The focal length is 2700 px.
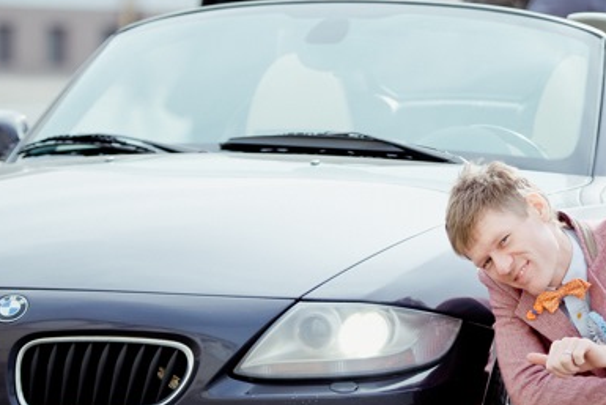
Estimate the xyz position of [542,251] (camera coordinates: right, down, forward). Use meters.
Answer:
(0.50, 0.10, 5.64)

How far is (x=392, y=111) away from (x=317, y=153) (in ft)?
1.02

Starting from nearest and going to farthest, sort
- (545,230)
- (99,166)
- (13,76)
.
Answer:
1. (545,230)
2. (99,166)
3. (13,76)

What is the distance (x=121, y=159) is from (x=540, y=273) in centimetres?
169

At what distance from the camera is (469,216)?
561 cm

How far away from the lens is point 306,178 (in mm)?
6528

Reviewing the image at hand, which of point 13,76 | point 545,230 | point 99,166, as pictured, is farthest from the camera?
point 13,76

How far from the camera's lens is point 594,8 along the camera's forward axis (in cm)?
1131

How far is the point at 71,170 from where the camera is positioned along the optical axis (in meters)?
6.87

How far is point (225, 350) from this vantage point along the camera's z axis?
5.69 meters

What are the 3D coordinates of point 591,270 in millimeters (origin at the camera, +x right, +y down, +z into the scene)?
(623, 146, 5830)

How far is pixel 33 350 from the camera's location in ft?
19.0

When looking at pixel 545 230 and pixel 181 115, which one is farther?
pixel 181 115

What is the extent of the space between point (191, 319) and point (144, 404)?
0.67ft

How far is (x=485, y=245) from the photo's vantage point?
562 centimetres

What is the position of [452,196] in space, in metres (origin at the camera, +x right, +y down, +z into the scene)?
(0.31, -0.01, 5.68)

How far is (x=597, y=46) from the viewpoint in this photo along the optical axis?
7378 millimetres

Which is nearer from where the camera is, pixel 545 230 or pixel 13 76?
pixel 545 230

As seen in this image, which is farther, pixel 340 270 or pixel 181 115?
pixel 181 115

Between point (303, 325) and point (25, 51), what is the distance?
69338 mm

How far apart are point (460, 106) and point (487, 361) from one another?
52.0 inches

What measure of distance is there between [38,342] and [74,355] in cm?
8

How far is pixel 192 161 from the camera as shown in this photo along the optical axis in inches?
270
